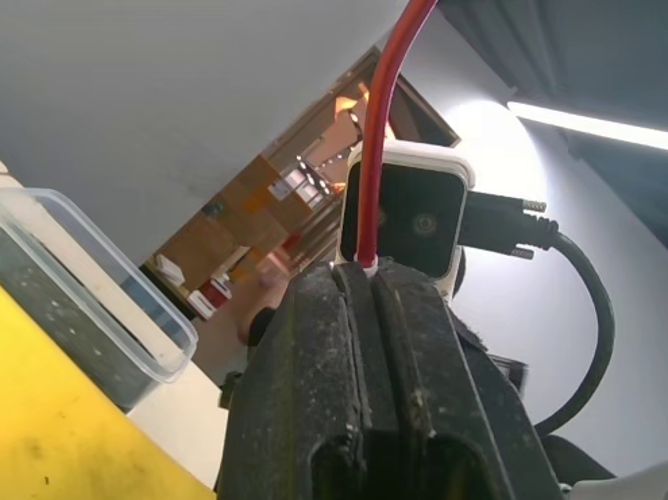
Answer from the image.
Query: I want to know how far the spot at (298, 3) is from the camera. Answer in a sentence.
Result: Seen from the camera, the spot at (298, 3) lies at a depth of 86.1 centimetres.
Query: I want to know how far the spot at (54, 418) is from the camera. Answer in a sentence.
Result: Seen from the camera, the spot at (54, 418) lies at a depth of 31.9 centimetres.
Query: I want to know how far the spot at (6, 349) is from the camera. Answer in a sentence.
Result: Seen from the camera, the spot at (6, 349) lies at a depth of 33.1 centimetres.
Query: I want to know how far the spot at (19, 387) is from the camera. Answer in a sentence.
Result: Seen from the camera, the spot at (19, 387) lies at a depth of 31.5 centimetres.
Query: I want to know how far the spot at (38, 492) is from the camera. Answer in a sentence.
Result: Seen from the camera, the spot at (38, 492) lies at a depth of 26.7 centimetres.
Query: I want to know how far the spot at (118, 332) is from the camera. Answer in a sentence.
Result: Seen from the camera, the spot at (118, 332) lies at a depth of 39.3 centimetres.
